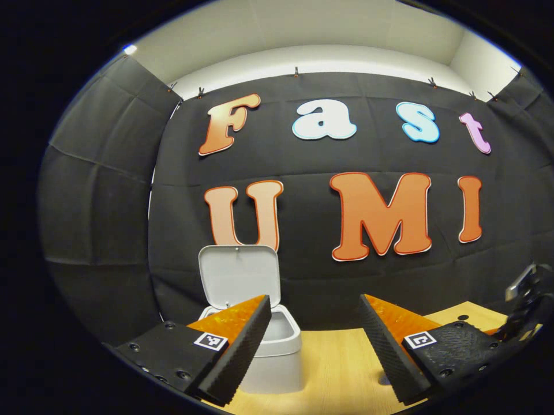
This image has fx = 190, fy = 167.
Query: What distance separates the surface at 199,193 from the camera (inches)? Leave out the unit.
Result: 28.7
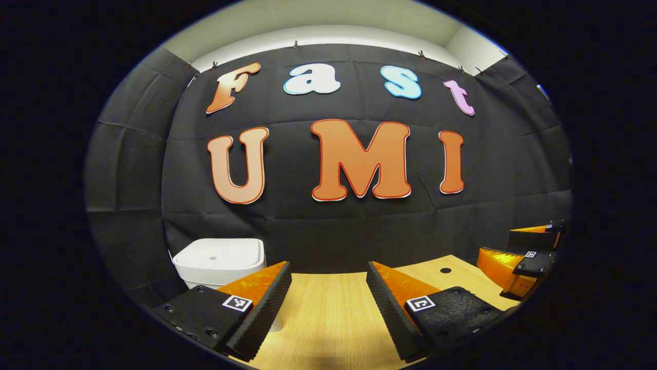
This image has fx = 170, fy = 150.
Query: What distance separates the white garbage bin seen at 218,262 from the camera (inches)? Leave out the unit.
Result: 10.4
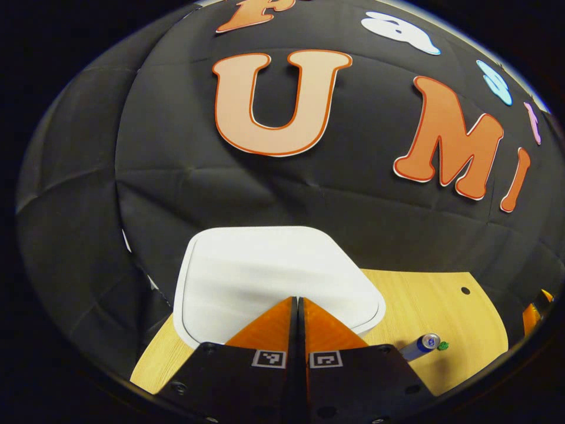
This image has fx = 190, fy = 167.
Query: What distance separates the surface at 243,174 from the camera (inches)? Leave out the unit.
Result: 18.1
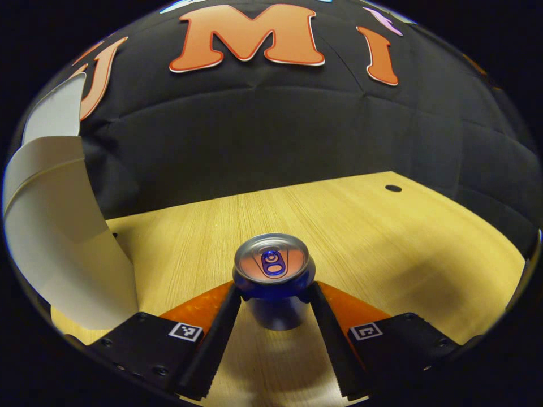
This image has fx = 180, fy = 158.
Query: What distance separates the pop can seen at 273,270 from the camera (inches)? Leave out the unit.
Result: 4.2
